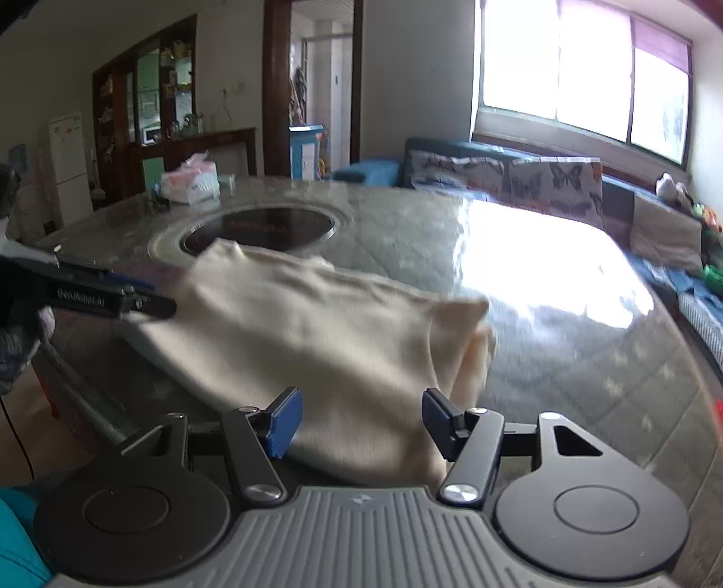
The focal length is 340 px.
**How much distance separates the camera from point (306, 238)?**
441 mm

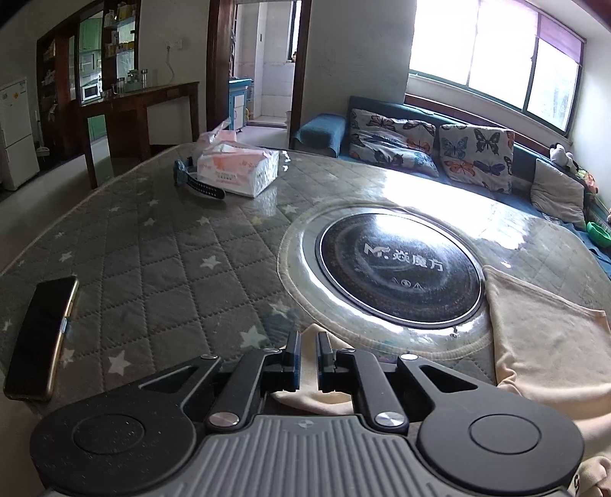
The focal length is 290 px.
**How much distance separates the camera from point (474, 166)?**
1656 mm

